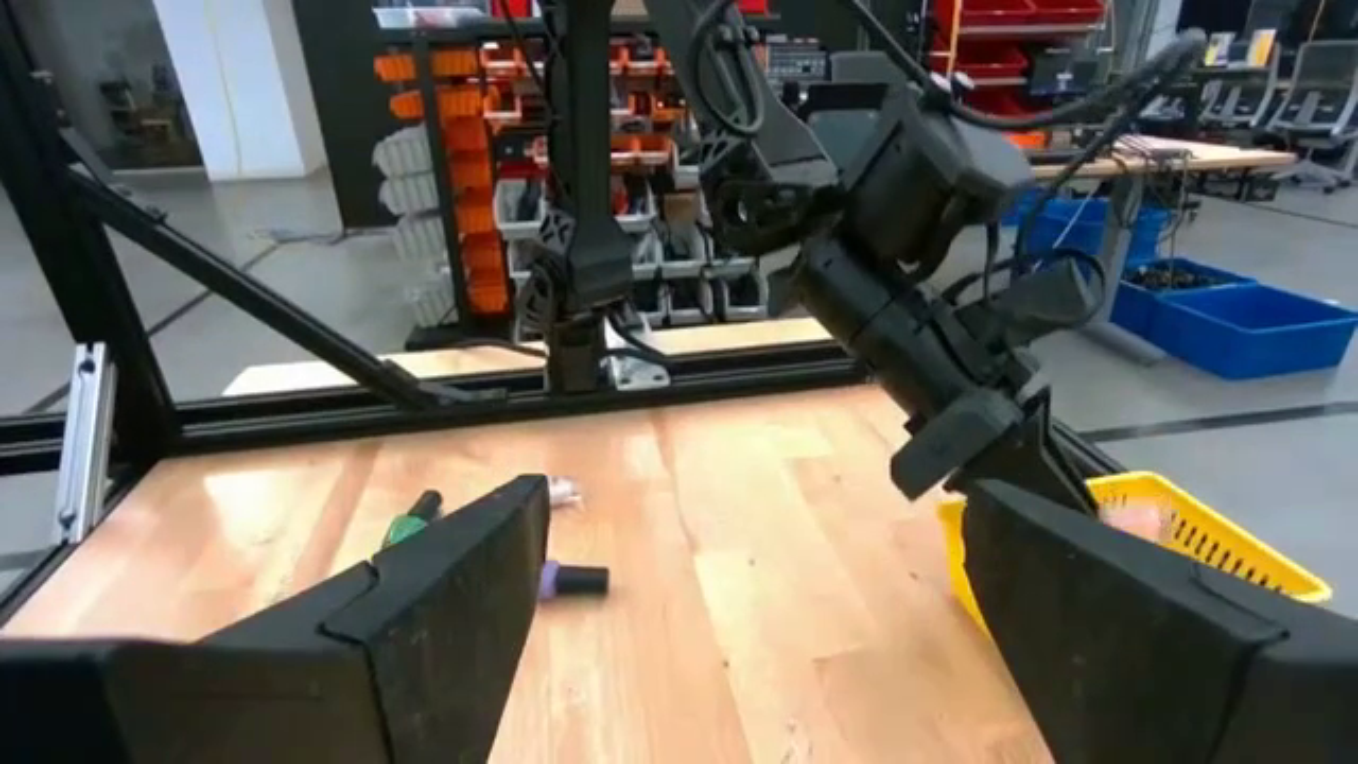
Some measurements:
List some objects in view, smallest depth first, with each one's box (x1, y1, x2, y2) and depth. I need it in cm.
yellow plastic basket: [938, 471, 1333, 632]; 39.0 cm
orange storage bin: [637, 134, 673, 166]; 210.9 cm
orange storage bin: [443, 117, 488, 153]; 231.2 cm
blue plastic bin: [1148, 284, 1358, 380]; 243.1 cm
blue plastic bin: [1112, 257, 1254, 340]; 279.4 cm
red storage bin: [929, 42, 1027, 81]; 436.8 cm
office chair: [1203, 47, 1279, 129]; 492.2 cm

